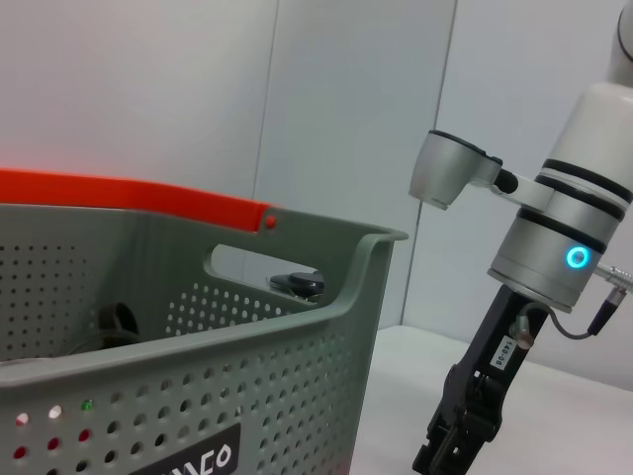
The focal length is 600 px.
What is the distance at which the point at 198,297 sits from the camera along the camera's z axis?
47.6 centimetres

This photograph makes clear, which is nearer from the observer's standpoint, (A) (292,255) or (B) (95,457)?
(B) (95,457)

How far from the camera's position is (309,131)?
674 millimetres

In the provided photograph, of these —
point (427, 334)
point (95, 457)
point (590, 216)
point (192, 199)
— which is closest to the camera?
point (95, 457)

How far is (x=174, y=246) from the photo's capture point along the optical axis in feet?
1.590

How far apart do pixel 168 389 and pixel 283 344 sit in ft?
0.215

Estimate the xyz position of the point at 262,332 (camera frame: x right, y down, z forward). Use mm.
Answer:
(-19, 37, 243)

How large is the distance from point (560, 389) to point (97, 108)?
624 mm

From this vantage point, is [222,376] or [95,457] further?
[222,376]

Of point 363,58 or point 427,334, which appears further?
point 427,334

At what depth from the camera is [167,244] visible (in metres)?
0.486

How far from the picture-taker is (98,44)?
0.453 m

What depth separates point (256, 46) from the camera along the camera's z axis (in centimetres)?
58.2

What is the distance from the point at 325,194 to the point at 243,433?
488mm

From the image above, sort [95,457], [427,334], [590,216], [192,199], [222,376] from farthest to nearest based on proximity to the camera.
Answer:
[427,334], [192,199], [590,216], [222,376], [95,457]

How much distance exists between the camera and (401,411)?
1.988ft

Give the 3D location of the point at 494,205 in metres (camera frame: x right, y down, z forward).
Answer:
(0.268, -0.053, 0.884)

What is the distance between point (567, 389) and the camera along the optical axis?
0.758 meters

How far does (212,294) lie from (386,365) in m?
0.343

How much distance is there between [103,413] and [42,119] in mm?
300

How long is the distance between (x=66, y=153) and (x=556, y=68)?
0.665 metres

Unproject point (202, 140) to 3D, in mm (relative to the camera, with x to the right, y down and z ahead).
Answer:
(-99, -93, 552)

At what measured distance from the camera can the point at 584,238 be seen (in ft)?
1.274
